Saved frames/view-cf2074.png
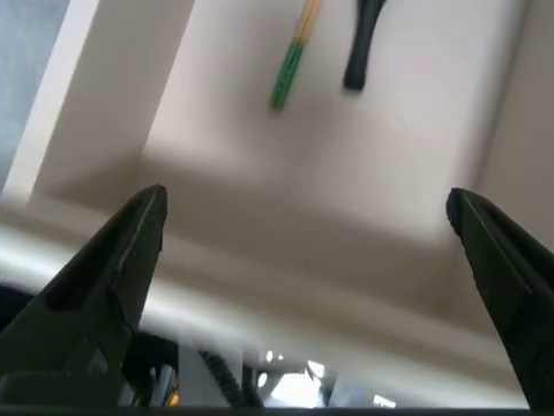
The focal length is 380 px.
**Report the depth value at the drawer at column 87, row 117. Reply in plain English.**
Looking through the camera, the drawer at column 87, row 117 is about 10.9 inches away.

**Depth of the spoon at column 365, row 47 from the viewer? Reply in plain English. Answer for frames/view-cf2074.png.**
As far as I can tell, the spoon at column 365, row 47 is 15.2 inches from the camera.

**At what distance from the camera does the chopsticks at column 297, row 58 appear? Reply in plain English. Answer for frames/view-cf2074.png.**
The chopsticks at column 297, row 58 have a depth from the camera of 15.4 inches.

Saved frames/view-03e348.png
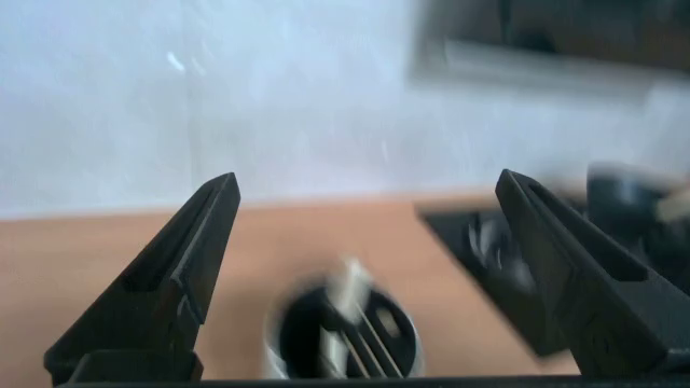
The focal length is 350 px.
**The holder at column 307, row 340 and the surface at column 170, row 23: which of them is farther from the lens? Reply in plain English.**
Of the holder at column 307, row 340 and the surface at column 170, row 23, the more remote from the camera is the surface at column 170, row 23.

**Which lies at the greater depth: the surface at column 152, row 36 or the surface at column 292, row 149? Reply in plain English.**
For the surface at column 152, row 36 versus the surface at column 292, row 149, the deeper object is the surface at column 292, row 149.

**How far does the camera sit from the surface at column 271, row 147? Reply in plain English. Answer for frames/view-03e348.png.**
The surface at column 271, row 147 appears at a camera distance of 29.0 inches.

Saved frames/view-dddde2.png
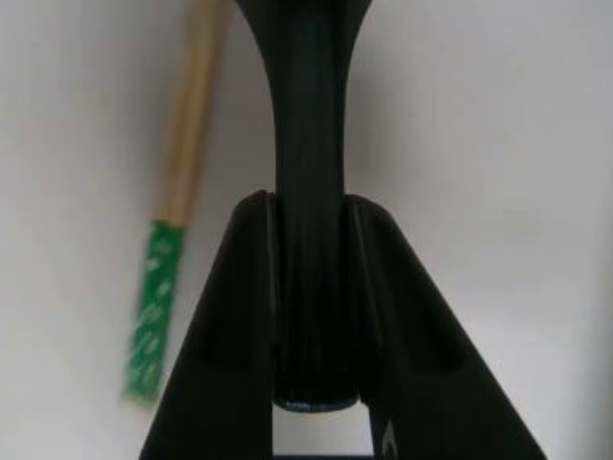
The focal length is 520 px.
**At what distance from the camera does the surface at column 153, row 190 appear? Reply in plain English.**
The surface at column 153, row 190 is at a depth of 8.5 inches.

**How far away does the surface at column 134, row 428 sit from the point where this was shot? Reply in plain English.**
The z-distance from the camera to the surface at column 134, row 428 is 8.9 inches.

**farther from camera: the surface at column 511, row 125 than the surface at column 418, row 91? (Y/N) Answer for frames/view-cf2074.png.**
N.

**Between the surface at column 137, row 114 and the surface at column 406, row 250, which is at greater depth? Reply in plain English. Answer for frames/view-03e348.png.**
Seen from the camera, of the surface at column 137, row 114 and the surface at column 406, row 250 the further one is the surface at column 406, row 250.

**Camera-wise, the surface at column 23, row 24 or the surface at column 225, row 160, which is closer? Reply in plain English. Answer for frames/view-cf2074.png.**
Of the surface at column 23, row 24 and the surface at column 225, row 160, the one in front from the camera's view is the surface at column 225, row 160.

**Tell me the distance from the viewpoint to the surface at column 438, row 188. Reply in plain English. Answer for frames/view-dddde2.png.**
The distance between the lens and the surface at column 438, row 188 is 9.0 inches.

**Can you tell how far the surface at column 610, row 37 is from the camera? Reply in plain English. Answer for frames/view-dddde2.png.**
The scene depth at the surface at column 610, row 37 is 8.9 inches.

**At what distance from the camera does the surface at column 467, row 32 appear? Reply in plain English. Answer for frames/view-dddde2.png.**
Relative to the camera, the surface at column 467, row 32 sits at a depth of 8.7 inches.

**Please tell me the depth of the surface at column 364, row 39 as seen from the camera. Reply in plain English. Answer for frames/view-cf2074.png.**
The surface at column 364, row 39 sits 15.1 inches from the camera.

